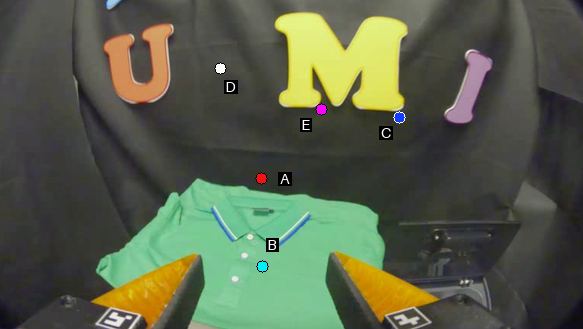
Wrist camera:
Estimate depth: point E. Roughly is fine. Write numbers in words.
seventy-five centimetres

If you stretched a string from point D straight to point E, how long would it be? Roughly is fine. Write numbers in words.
thirty-six centimetres

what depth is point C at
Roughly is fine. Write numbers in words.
seventy-three centimetres

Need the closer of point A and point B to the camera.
point B

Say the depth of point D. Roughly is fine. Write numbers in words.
seventy-one centimetres

